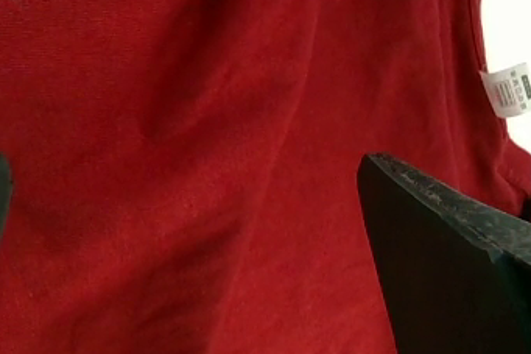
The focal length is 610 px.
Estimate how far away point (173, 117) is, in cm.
16.7
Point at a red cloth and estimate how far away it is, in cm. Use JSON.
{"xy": [184, 58], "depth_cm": 17.2}
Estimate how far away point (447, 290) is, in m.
0.10
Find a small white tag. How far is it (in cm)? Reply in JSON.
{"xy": [509, 88], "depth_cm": 29.4}
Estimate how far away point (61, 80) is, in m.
0.15
